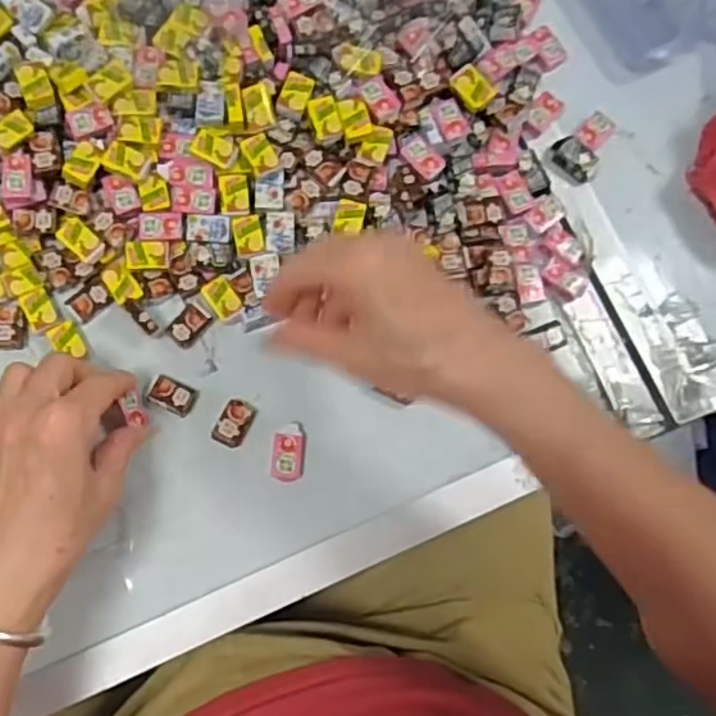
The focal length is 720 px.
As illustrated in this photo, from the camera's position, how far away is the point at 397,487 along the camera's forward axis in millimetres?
435

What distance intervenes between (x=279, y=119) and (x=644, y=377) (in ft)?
0.901

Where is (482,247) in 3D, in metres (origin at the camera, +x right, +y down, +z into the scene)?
(0.073, -0.066, 0.468)

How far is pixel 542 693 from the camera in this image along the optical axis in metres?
0.477

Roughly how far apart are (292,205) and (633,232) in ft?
0.716

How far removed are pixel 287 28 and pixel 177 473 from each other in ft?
0.929

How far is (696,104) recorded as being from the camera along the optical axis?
1.736ft

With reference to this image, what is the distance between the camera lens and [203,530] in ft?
1.363

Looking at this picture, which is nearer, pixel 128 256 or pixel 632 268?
pixel 128 256

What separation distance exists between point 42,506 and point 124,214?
192 mm

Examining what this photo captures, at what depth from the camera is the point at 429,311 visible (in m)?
0.326

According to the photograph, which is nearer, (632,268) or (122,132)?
(122,132)

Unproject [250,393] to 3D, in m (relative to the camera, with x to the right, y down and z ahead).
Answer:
(-0.066, 0.022, 0.431)

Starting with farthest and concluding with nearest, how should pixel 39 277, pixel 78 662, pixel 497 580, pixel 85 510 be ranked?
pixel 497 580
pixel 39 277
pixel 78 662
pixel 85 510

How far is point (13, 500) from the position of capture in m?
0.314

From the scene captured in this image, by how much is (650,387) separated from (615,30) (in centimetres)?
24.0

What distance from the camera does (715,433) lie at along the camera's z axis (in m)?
0.924

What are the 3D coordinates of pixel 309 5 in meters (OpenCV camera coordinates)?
(-0.034, -0.219, 0.470)

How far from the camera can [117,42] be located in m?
0.441

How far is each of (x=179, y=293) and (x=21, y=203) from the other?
0.356 ft

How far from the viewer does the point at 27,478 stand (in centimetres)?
31.7

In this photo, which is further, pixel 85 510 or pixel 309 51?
pixel 309 51

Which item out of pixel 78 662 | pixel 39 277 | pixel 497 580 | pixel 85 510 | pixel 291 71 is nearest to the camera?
pixel 85 510
